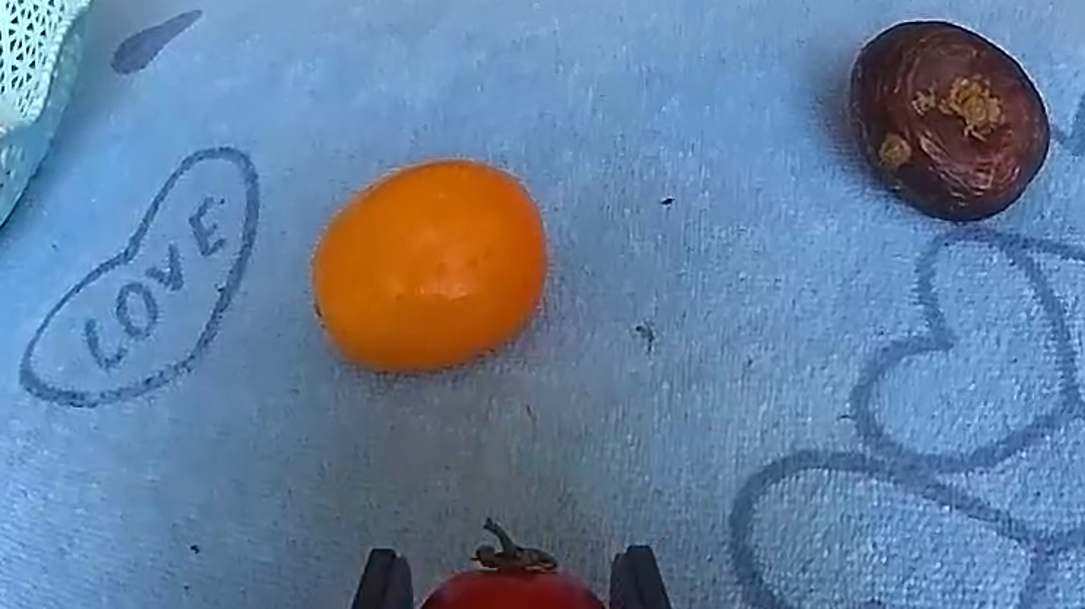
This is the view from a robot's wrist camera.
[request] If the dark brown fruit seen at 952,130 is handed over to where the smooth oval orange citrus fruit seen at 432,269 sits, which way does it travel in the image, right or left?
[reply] Left
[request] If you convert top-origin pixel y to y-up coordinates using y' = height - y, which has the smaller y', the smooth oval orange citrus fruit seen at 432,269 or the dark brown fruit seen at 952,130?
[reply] The smooth oval orange citrus fruit
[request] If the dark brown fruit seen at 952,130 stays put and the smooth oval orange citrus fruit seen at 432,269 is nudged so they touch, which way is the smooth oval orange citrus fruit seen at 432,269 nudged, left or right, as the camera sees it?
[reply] Right
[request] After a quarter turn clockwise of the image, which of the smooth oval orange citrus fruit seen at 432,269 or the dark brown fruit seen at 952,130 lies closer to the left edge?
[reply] The smooth oval orange citrus fruit
